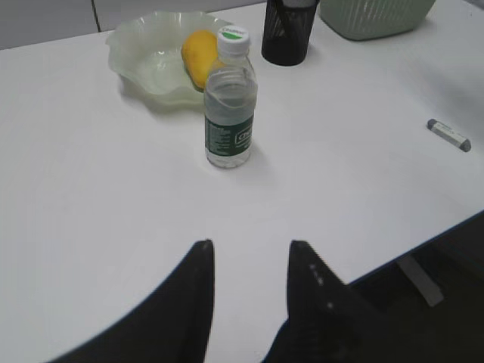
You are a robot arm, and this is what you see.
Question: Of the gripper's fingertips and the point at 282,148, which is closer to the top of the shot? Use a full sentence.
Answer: The point at 282,148 is nearer the top of the shot than the gripper's fingertips.

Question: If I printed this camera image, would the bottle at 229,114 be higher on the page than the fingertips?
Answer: Yes.

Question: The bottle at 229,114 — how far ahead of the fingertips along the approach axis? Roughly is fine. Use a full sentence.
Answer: The gripper's remaining advance to be level with the bottle at 229,114 is 11 inches.

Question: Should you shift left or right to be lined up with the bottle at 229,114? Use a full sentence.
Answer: Relative to the end effector, the bottle at 229,114 falls on the left.

